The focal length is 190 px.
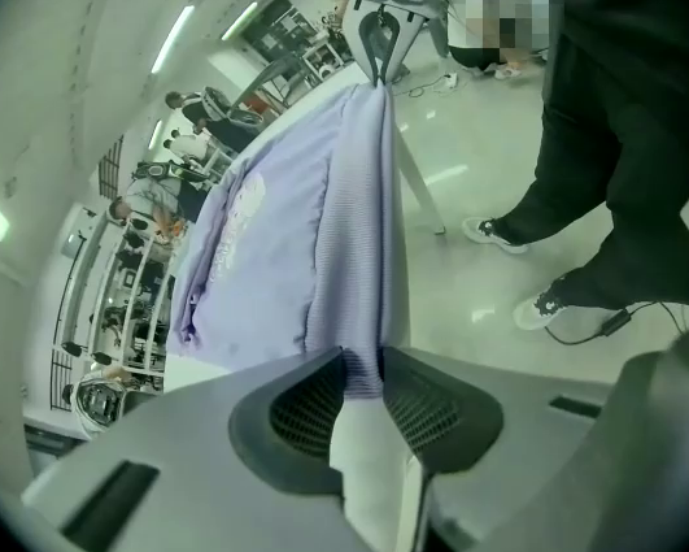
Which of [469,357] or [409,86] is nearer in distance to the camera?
[469,357]

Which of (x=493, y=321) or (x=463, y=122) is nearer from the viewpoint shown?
(x=493, y=321)

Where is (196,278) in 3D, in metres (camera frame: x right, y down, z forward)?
(-0.235, 0.009, 0.275)

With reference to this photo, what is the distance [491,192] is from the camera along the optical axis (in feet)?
2.498

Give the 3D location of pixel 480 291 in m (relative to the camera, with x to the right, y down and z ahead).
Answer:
(0.554, 0.075, 0.699)

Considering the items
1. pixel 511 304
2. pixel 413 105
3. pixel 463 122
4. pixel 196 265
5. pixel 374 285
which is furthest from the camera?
pixel 413 105

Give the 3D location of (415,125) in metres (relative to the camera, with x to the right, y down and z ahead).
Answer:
(0.536, -1.145, 1.178)

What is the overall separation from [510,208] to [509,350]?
0.625 metres

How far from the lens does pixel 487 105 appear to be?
33.20 inches

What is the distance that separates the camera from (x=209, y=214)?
0.300 meters

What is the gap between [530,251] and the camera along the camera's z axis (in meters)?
0.608

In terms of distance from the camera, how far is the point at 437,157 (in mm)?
992

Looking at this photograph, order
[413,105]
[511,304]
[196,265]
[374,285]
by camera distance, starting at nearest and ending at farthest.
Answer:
[374,285] < [196,265] < [511,304] < [413,105]

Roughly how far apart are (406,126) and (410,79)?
0.906 meters

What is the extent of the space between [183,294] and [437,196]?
1105mm

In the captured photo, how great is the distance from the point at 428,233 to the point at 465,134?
0.750m

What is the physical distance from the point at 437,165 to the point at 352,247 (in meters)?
1.191

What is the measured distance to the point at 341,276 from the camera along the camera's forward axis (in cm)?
13.1

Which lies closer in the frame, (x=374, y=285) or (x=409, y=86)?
(x=374, y=285)

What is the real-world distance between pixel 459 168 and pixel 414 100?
102.3cm

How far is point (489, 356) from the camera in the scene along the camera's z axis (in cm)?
61.5

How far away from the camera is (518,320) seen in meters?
0.557

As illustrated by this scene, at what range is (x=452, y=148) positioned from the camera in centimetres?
94.6
